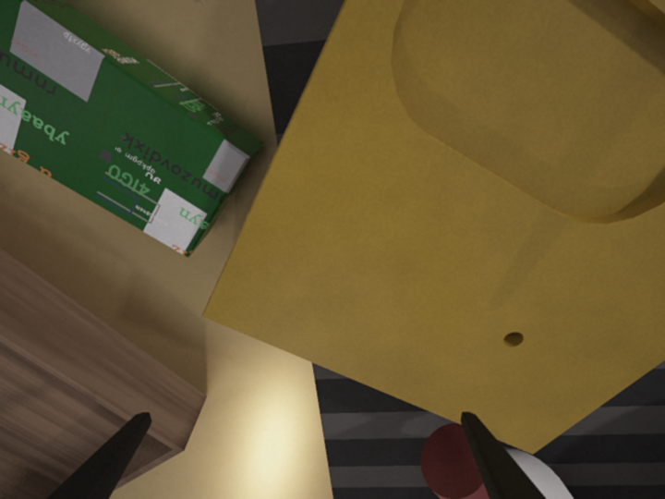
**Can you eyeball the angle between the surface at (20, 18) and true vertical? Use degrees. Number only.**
90

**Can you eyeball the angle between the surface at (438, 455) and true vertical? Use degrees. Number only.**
0

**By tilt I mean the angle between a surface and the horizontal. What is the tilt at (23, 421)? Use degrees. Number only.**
0

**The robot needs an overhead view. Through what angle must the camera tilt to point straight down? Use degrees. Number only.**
28

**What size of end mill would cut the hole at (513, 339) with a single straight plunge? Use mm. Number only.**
6

